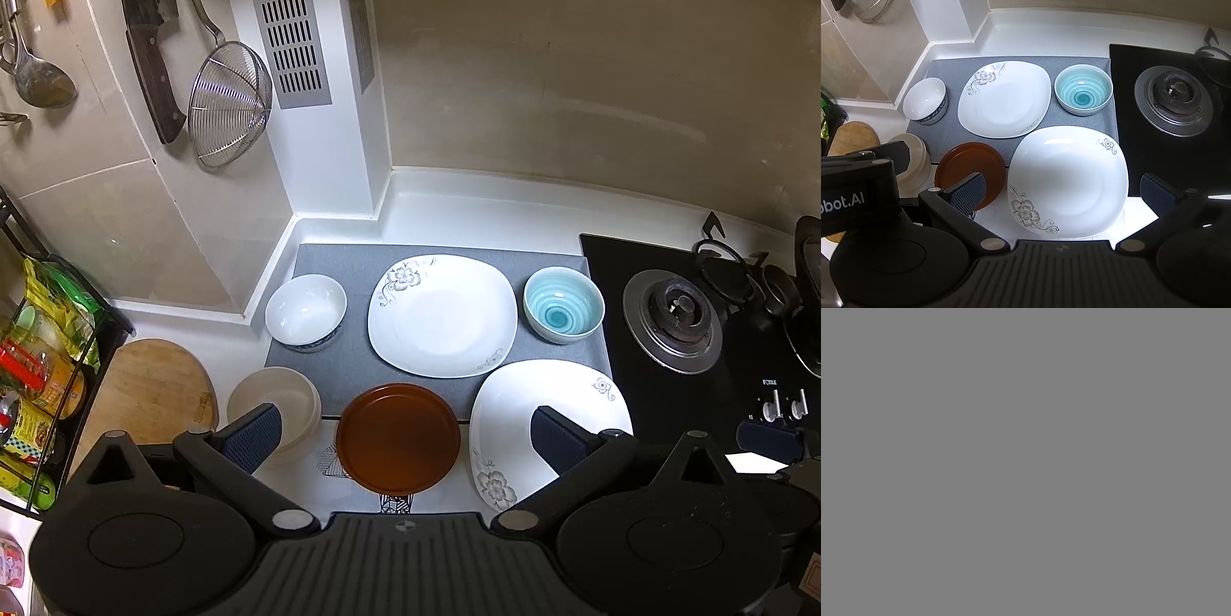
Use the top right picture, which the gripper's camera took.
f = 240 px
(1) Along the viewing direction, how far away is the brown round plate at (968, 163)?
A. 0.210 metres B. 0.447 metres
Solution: B
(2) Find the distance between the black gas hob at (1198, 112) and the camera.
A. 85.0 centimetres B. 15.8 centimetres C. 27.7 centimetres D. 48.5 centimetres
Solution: D
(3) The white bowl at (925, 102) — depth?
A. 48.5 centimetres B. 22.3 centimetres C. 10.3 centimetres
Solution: A
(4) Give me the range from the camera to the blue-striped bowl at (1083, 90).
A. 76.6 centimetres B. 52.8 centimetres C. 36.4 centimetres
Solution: B
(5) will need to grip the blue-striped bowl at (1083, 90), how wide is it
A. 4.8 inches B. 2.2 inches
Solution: A
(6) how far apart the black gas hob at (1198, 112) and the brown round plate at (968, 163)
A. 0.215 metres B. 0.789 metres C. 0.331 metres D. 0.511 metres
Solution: D
